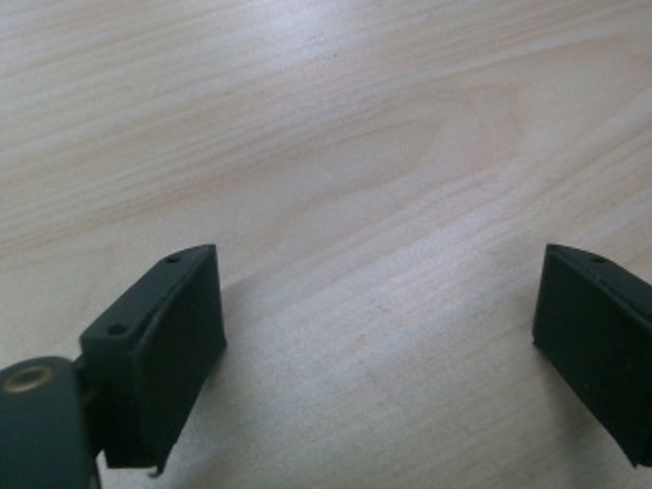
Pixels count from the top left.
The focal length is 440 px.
I'd like the distance from the camera to the spot at pixel column 371, row 345.
=> approx. 10.6 centimeters
Of the two, the spot at pixel column 274, row 253 and the spot at pixel column 343, row 96, which is closest to the camera?
=> the spot at pixel column 274, row 253
The spot at pixel column 265, row 345 is how far from the camera?
=> approx. 10.6 centimeters
I'd like the distance from the camera to the spot at pixel column 473, row 432.
=> approx. 9.7 centimeters
Looking at this photo, what's the depth of the spot at pixel column 21, row 339?
=> approx. 10.8 centimeters
If I'm looking through this camera, how far away is the spot at pixel column 267, row 335?
=> approx. 10.8 centimeters
